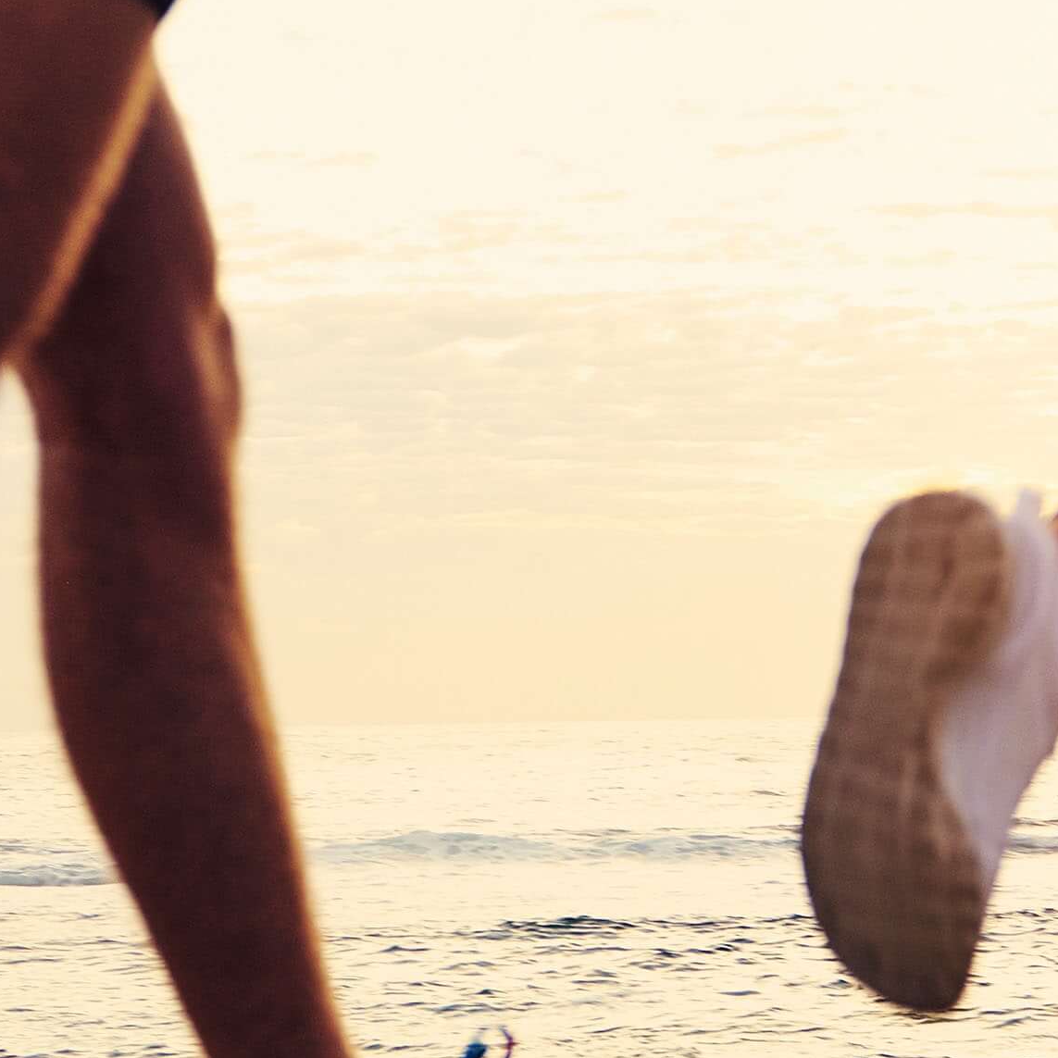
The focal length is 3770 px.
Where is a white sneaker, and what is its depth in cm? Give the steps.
Pixel: (936, 740)
Endpoints: (884, 989), (977, 500)
Size in the image = √((977 − 884)² + (989 − 500)²) = 498 px
Real size ≈ 25.4 cm
Distance = focal length × real size / size in the image = 3770 × 25.4 / 498 = 192.3 cm
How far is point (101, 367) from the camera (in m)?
1.895
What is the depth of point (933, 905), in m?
1.888
